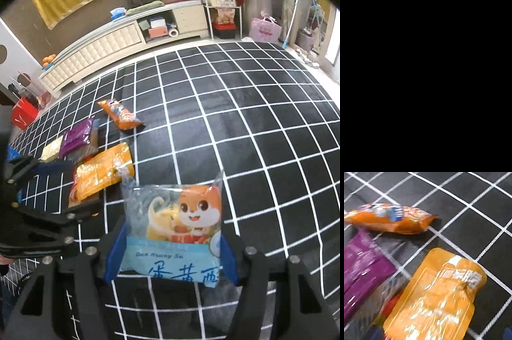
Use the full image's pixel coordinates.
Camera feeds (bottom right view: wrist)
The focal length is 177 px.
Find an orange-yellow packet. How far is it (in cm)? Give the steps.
Position in the image: (437, 304)
Edges: (403, 290), (470, 321)
Apparent size = √((470 - 403)² + (321 - 290)²) = 74 px
True size ≈ 6.0 cm
Depth = focal length · true size / apparent size = 177 · 6.0 / 74 = 14.4 cm
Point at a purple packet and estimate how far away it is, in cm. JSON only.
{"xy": [351, 281], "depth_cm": 12.4}
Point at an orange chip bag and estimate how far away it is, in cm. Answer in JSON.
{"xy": [388, 219], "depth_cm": 15.7}
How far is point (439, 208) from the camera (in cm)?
18.3
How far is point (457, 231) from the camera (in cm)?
17.3
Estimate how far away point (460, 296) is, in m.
0.14
